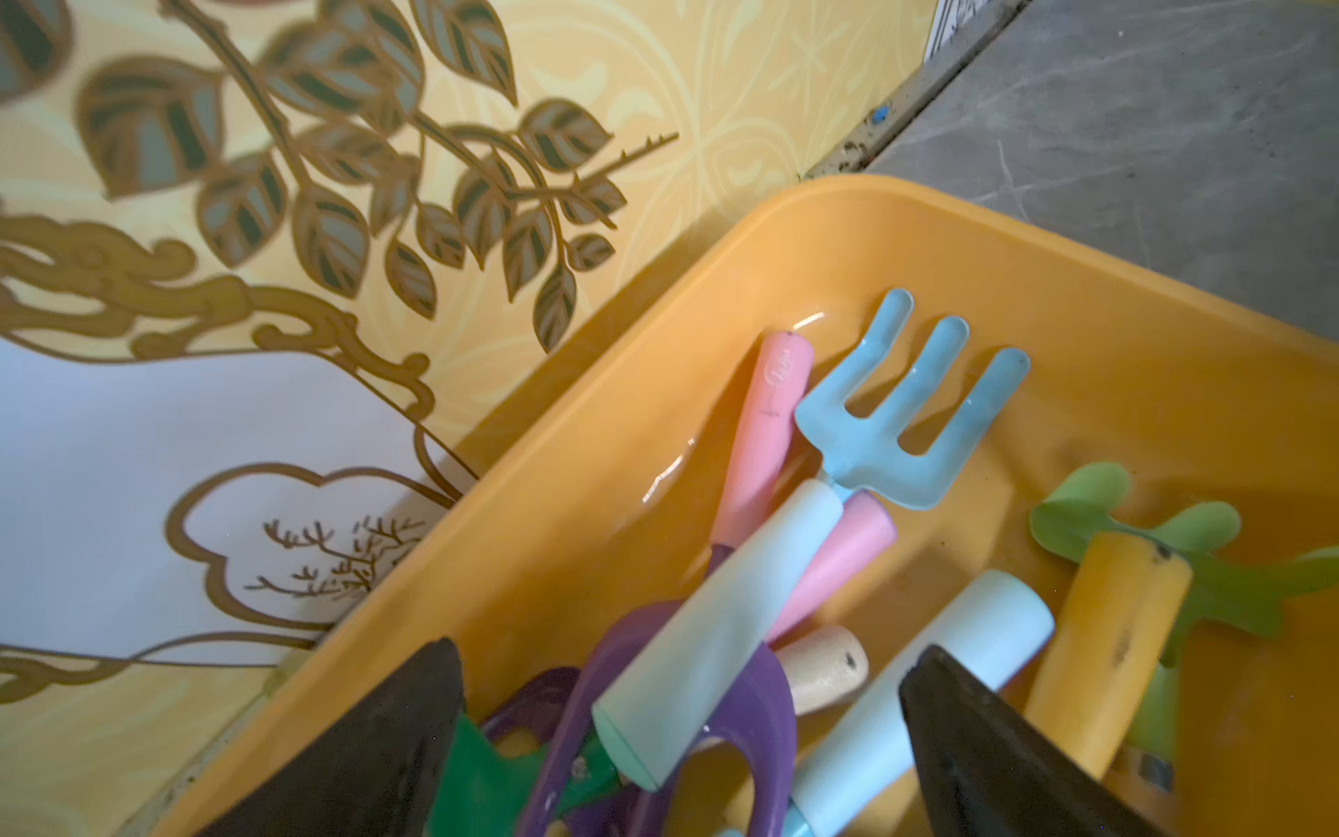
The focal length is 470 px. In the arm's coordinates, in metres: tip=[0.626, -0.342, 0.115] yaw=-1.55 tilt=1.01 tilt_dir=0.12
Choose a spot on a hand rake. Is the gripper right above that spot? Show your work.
Hand rake: pixel (904, 413)
Where the gripper would land: (699, 679)
Gap right in the image ~ 0.089 m
Gap up in the image ~ 0.096 m
Image right, in the arm's axes = (cos(yaw), sin(yaw)) = (cos(-1.55), sin(-1.55)) = (0.021, -1.000)
Image up, in the arm's axes = (-sin(yaw), cos(yaw)) = (1.000, 0.021)
Move = gap right * image right + gap up * image up = 0.089 * (0.021, -1.000) + 0.096 * (1.000, 0.021) = (0.098, -0.087) m
New position = tip + move = (0.626, -0.342) + (0.098, -0.087) = (0.724, -0.429) m
Length of the move = sqrt(0.098**2 + (-0.087)**2) = 0.131 m
Lined up (within 0.02 m)? 0.131 >= 0.02, so no
